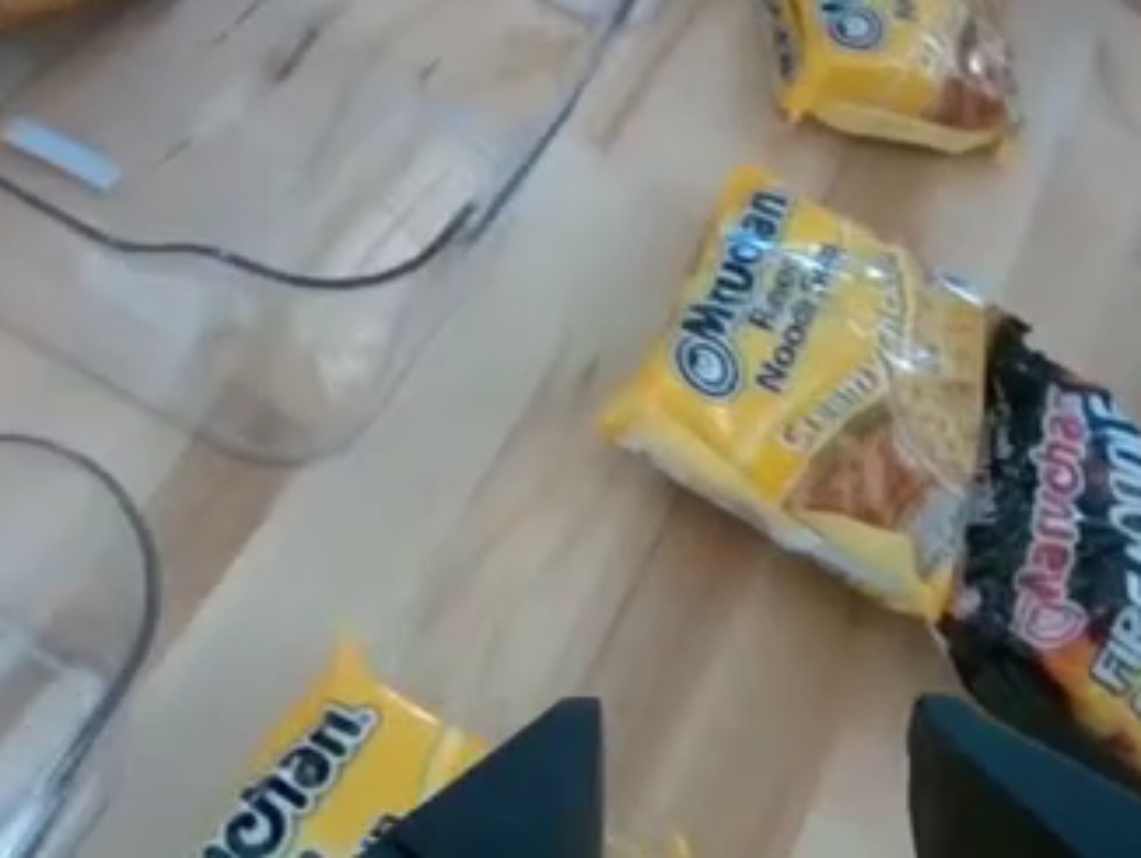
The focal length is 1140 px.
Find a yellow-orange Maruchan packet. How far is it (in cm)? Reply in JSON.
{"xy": [799, 404], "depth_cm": 33.2}
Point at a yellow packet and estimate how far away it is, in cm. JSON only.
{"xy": [355, 758], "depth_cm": 26.0}
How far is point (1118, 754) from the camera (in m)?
0.345
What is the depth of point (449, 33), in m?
0.395
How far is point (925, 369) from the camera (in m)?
0.347
